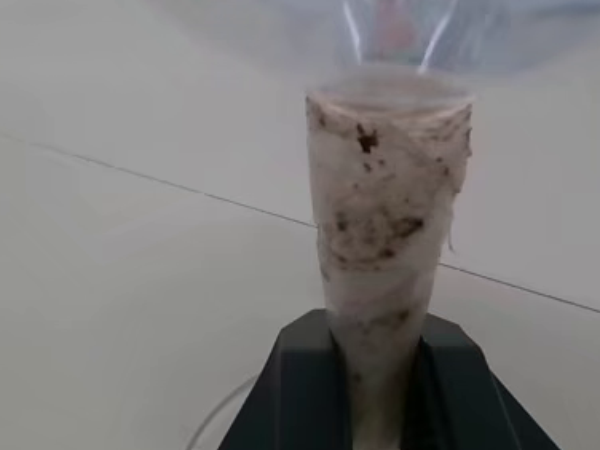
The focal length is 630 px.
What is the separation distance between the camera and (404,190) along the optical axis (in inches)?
2.54

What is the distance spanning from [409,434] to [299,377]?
0.017 meters

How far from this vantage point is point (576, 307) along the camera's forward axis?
6.64 inches

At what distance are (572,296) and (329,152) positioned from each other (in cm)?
13.1

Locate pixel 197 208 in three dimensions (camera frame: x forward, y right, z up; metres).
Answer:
(0.187, -0.031, 0.005)

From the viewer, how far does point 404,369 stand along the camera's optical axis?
0.078m

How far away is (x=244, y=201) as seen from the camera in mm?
192

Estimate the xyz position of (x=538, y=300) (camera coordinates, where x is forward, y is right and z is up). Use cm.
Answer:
(16.9, 6.4, -2.1)

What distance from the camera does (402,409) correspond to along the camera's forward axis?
8.2cm

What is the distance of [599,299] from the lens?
0.172 m

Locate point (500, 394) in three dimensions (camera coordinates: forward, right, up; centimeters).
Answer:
(7.0, 2.3, -1.9)

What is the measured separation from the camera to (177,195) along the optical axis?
0.631 ft

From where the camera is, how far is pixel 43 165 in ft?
0.656

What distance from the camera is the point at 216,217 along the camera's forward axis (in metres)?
0.184
